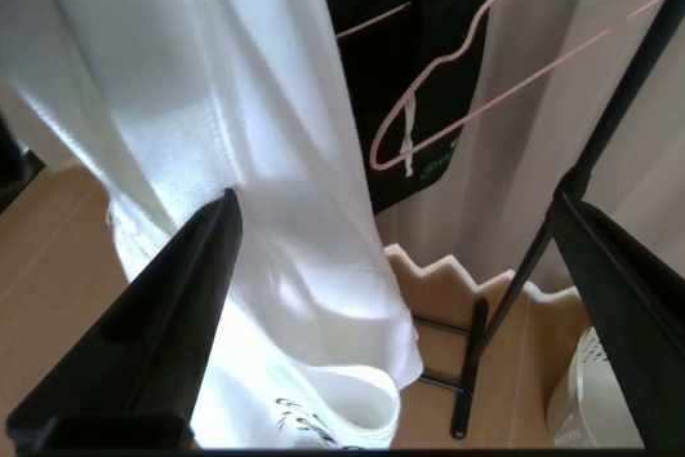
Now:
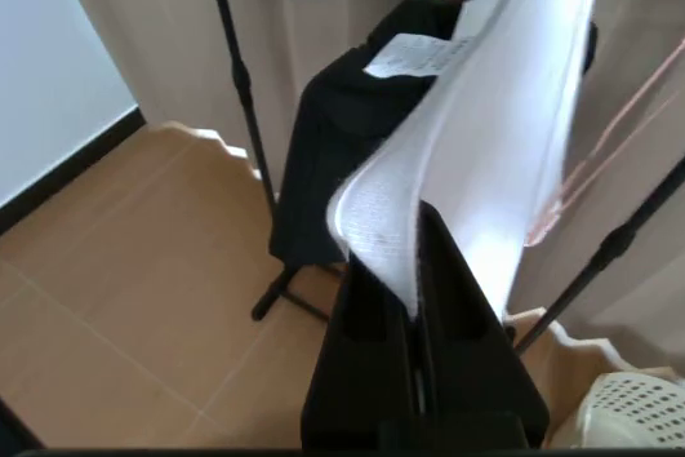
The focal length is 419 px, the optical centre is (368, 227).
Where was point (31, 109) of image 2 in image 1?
out of view
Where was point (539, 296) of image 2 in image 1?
[505, 258]
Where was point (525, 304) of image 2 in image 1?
[493, 269]
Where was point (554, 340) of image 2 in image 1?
[529, 300]
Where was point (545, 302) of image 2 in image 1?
[512, 264]
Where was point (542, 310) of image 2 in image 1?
[511, 272]
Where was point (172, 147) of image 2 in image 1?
[81, 187]
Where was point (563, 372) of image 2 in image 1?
[543, 330]
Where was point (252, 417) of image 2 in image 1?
out of view
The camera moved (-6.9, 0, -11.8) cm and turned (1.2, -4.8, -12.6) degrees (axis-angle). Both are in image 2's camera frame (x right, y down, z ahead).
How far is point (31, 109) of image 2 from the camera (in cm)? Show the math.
In image 1: out of view, so can't triangulate
Depth by eye ≈ 151.6 cm
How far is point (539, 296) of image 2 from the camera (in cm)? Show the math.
In image 1: (505, 258)
Lens distortion: small
Corrected for the turn = (505, 258) rotated by (-1.2, 4.8, 12.6) degrees = (534, 302)
Parallax in y = 302 − 296 = 6 px, too small to triangulate
Depth by eye ≈ 129.4 cm
